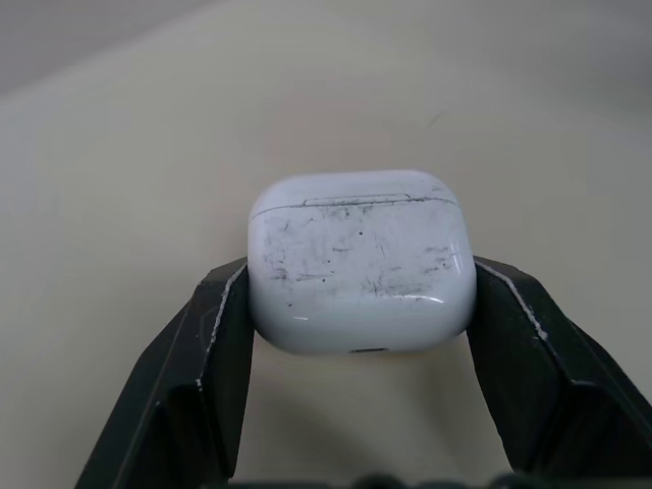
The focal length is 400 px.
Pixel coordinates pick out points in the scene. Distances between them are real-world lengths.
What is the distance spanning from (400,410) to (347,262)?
0.037 meters

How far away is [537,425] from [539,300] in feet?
0.068

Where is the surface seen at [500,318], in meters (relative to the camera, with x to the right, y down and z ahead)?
(0.033, 0.014, 0.077)

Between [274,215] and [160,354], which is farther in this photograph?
[274,215]

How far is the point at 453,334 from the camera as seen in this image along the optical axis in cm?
8.5

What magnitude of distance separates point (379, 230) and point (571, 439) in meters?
0.049

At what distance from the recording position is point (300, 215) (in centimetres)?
8.9

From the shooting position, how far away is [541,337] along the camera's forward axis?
65mm

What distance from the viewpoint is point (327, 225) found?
87mm

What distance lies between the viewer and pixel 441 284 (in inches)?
3.17

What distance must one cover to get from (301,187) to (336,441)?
57mm

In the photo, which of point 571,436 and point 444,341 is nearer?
point 571,436

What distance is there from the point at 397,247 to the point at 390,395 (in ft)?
0.115

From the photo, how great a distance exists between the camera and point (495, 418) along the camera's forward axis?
7.8 cm

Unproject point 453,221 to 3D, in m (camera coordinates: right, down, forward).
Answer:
(0.028, -0.005, 0.087)

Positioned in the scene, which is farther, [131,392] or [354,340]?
[354,340]

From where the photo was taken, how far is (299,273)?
0.082m

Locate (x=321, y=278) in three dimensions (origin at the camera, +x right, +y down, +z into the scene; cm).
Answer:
(-0.1, 0.7, 8.1)

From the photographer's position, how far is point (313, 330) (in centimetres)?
8.0

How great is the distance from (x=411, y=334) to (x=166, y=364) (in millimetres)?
46

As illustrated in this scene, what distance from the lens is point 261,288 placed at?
0.083 m
